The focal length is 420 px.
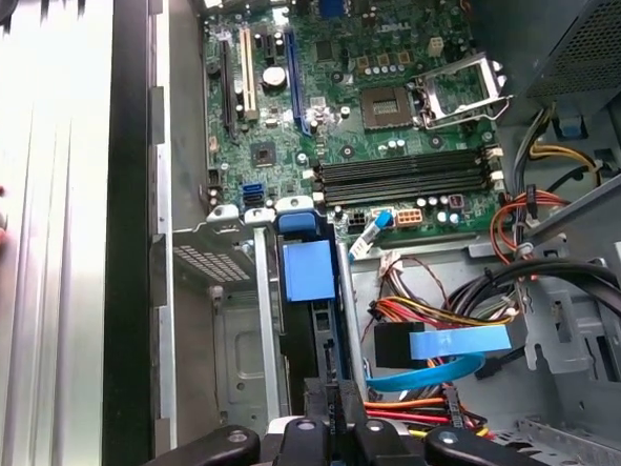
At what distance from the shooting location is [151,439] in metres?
0.157

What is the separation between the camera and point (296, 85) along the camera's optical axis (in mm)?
374

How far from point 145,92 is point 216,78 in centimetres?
20.0

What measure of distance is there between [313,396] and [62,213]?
0.334 metres

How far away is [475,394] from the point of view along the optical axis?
31.4 cm

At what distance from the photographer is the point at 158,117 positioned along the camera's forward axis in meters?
0.200

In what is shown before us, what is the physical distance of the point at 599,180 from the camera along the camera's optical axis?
29.9cm

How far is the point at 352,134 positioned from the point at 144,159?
213mm

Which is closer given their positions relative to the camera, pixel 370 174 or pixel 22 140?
pixel 370 174

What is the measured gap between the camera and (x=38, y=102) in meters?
0.405

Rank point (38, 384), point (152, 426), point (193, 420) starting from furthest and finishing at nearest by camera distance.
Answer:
point (38, 384)
point (193, 420)
point (152, 426)

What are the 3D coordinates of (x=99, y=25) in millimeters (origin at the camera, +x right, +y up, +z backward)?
(-218, 213, -425)

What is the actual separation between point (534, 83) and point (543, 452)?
0.253 meters

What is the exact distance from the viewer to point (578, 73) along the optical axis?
306 millimetres

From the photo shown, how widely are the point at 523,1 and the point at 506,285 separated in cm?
20.5

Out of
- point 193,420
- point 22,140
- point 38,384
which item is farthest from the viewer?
point 22,140

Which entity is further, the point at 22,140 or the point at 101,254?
the point at 22,140

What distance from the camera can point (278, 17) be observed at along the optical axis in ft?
1.314

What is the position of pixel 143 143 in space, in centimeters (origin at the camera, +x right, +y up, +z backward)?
(-7.7, 4.1, -19.0)

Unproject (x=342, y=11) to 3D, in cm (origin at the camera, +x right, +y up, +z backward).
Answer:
(3.0, 21.1, -39.6)

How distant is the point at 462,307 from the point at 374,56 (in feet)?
0.789

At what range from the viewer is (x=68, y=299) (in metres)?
0.352

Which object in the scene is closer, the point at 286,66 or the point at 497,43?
the point at 497,43
